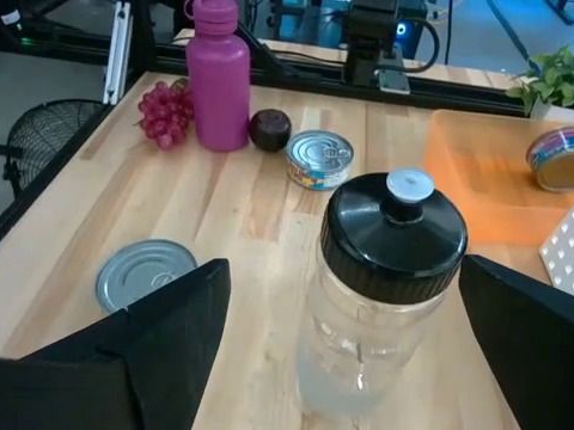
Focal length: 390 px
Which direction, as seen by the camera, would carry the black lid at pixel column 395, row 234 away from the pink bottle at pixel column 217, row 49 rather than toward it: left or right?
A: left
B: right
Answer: B: right
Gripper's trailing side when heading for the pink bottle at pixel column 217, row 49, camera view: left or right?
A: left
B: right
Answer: B: right
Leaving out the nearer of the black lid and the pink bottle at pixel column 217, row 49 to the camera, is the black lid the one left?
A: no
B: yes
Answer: A: no
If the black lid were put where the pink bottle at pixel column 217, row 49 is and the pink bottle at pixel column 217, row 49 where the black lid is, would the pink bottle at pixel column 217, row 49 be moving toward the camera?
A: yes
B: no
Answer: A: yes
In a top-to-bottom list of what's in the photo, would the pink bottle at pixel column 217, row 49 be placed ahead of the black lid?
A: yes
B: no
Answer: A: yes
